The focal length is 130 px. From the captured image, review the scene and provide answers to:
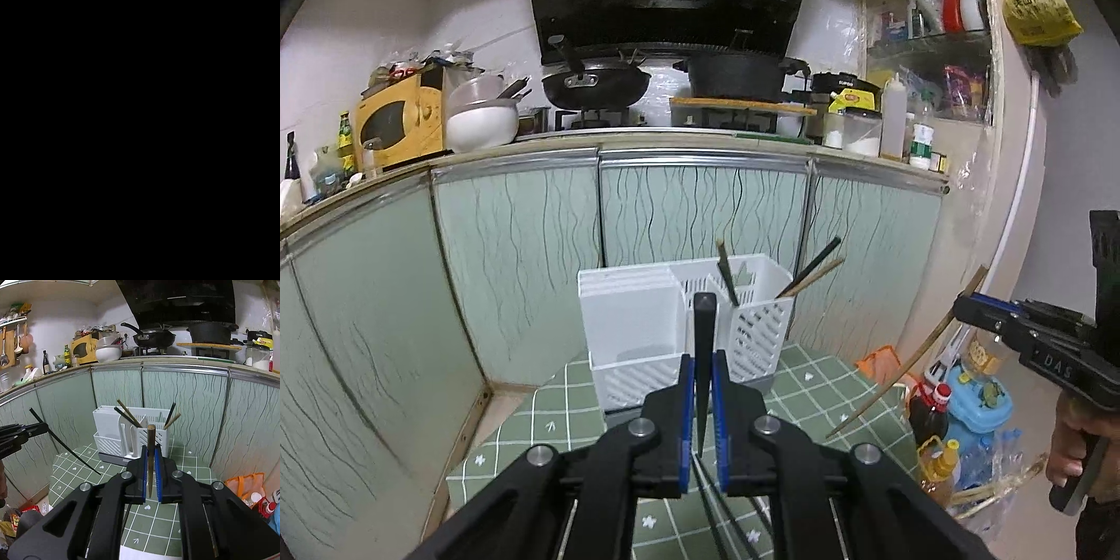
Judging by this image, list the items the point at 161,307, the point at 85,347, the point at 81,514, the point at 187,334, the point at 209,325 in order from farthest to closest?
1. the point at 85,347
2. the point at 187,334
3. the point at 161,307
4. the point at 209,325
5. the point at 81,514

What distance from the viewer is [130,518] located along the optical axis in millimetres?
266

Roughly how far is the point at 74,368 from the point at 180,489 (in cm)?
95.4

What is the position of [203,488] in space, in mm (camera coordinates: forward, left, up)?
(69, -39, -44)

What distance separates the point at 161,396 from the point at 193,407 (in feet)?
0.592

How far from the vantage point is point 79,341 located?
1074 mm

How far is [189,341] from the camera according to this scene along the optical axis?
948 mm

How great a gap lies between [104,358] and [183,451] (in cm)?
73.5

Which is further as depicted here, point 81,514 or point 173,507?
point 173,507

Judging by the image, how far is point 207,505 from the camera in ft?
0.194

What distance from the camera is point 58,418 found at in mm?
769

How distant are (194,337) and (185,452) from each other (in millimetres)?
703

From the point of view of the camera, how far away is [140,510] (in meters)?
0.287

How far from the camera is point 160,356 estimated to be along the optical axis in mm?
681

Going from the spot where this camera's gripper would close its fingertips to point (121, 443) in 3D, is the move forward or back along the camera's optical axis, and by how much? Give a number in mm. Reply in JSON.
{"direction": "forward", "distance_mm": 265}

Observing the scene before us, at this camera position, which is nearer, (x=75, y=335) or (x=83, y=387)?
(x=83, y=387)

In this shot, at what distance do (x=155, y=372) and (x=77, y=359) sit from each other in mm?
928

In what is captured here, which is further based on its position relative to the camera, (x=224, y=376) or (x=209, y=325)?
(x=209, y=325)

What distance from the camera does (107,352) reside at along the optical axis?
0.770 m

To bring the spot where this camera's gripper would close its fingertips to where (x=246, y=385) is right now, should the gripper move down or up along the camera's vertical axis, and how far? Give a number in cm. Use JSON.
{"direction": "up", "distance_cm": 17.9}

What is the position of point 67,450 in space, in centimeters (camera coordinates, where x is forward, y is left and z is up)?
(86.2, 54.6, -22.8)

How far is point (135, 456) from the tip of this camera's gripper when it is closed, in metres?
0.294

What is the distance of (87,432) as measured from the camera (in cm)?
101.5

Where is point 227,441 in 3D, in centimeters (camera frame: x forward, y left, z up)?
(56.0, -44.0, -11.5)

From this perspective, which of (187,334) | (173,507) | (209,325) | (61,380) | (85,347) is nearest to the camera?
(173,507)

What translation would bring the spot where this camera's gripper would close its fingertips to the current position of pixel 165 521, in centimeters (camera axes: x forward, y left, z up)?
(12.1, -4.8, -21.6)

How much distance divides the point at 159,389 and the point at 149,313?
2.657 ft
